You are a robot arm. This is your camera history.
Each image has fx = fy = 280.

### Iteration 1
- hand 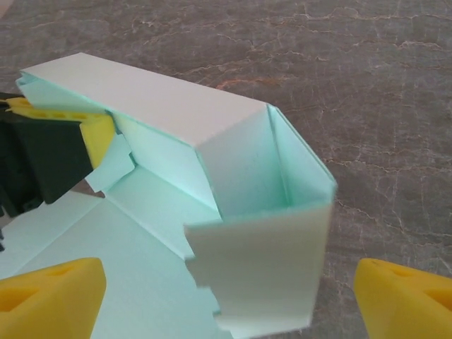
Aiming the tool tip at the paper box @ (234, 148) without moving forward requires 0.1 centimeters right and 3.8 centimeters up.

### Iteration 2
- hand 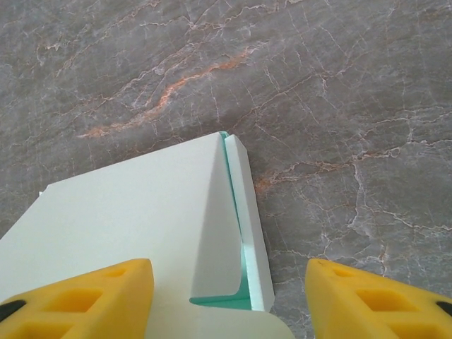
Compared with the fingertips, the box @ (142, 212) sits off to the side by 4.6 centimeters left.
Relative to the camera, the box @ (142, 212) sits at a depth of 14.4 centimeters.
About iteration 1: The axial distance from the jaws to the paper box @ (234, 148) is 1.6 centimeters.
